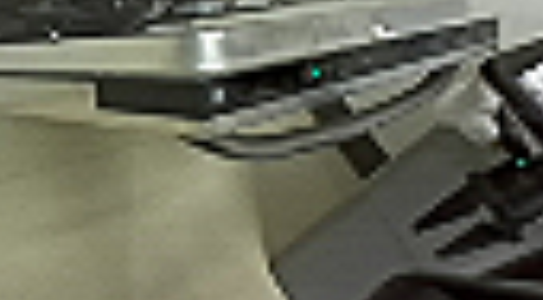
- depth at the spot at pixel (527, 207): 701 millimetres.
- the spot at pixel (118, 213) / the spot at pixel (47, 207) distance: 152 millimetres.
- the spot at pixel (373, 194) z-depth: 1145 millimetres.
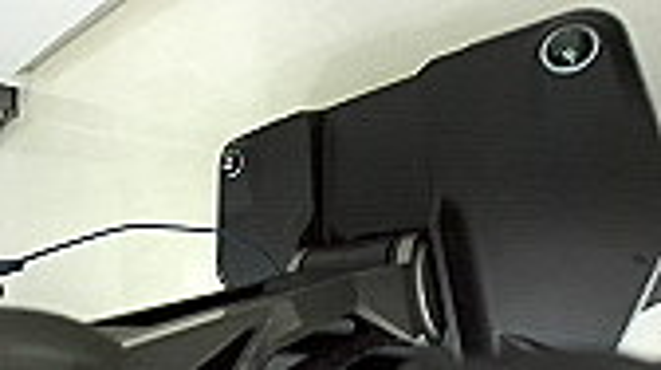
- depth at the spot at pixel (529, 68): 413 millimetres.
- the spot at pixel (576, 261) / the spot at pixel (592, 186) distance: 81 millimetres.
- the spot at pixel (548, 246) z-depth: 386 millimetres.
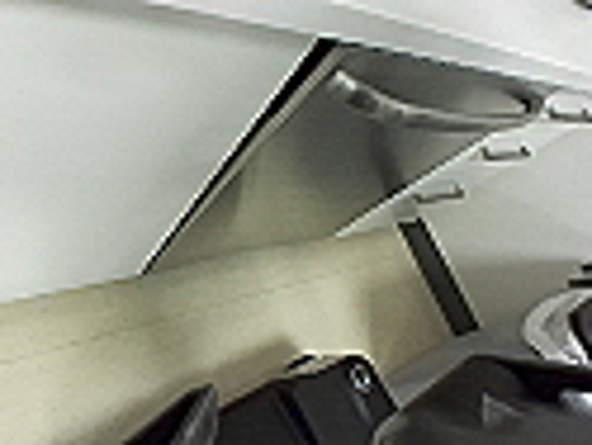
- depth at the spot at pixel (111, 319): 986 millimetres.
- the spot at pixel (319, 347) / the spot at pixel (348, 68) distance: 967 millimetres.
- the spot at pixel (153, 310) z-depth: 1051 millimetres.
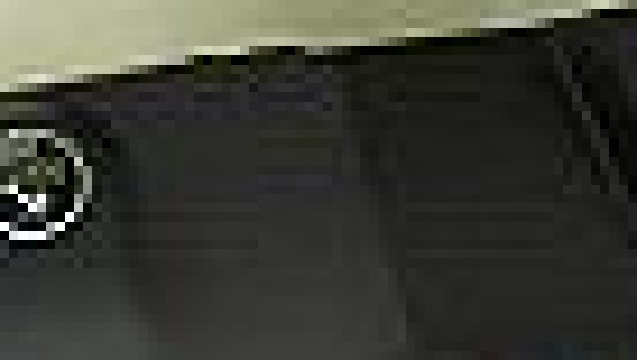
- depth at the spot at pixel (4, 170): 407 millimetres.
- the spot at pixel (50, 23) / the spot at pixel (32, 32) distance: 17 millimetres.
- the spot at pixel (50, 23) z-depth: 719 millimetres.
